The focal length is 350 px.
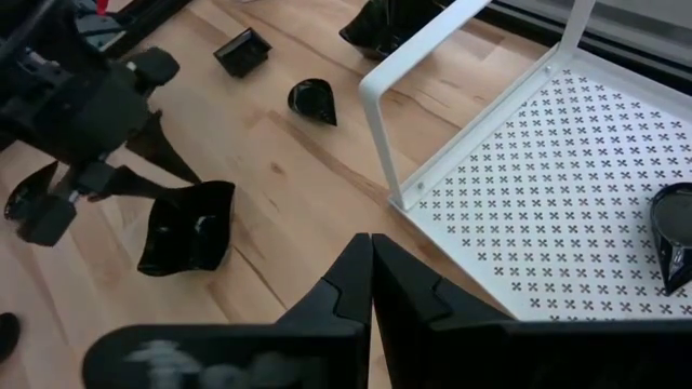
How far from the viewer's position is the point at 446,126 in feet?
1.117

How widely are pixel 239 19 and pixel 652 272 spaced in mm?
543

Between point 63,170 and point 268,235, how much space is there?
0.322 metres

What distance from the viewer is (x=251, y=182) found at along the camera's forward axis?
36.9cm

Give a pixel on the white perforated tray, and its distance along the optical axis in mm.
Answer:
(562, 162), 295 mm

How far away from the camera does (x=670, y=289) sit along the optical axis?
0.236 metres

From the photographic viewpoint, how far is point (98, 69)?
24.5cm

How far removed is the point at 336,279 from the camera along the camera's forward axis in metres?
0.074

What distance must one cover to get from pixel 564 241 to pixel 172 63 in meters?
0.359

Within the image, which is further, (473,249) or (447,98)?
(447,98)

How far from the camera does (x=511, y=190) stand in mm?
294

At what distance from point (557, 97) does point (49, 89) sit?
0.411 meters

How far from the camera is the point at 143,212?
0.387 m

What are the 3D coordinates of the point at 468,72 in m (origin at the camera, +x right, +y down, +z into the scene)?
(0.128, -0.124, 0.363)

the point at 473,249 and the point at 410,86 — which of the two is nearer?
the point at 473,249

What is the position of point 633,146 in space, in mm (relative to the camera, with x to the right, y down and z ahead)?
(237, -38, 286)

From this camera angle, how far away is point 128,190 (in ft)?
0.951

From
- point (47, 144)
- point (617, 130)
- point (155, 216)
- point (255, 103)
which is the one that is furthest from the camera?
point (255, 103)
